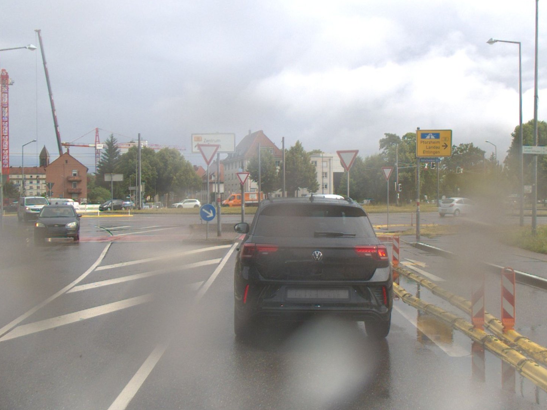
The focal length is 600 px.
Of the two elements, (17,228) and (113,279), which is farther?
(17,228)

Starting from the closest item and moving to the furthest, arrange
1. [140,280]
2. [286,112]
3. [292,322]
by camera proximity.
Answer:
1. [292,322]
2. [140,280]
3. [286,112]

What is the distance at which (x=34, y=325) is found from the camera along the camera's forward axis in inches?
304

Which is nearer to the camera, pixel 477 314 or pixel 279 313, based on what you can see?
pixel 279 313

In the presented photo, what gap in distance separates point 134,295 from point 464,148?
18.8 metres

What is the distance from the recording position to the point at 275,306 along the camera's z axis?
6.20 metres

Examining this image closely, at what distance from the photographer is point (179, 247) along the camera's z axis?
19776 mm

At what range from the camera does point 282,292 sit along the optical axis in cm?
621

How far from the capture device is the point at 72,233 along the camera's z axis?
25652 mm

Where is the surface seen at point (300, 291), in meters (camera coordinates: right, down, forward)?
(0.28, 0.84, 6.15)

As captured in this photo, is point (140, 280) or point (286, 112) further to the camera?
point (286, 112)

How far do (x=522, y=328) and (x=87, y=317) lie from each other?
5463 millimetres

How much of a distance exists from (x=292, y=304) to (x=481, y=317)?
8.48ft

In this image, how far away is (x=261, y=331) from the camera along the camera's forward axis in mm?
6194

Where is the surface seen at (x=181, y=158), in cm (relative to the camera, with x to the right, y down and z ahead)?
(-384, -186, 2510)

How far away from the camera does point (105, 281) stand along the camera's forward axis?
11817 mm

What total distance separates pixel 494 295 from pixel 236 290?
3.08m

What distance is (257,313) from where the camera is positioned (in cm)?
623

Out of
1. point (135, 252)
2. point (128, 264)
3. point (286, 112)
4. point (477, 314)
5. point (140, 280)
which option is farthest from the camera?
point (286, 112)

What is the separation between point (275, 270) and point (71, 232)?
831 inches

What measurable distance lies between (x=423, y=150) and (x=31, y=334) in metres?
20.8

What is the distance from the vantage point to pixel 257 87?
83.1 feet

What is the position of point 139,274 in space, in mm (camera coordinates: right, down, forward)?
(-2849, 1406, 12904)
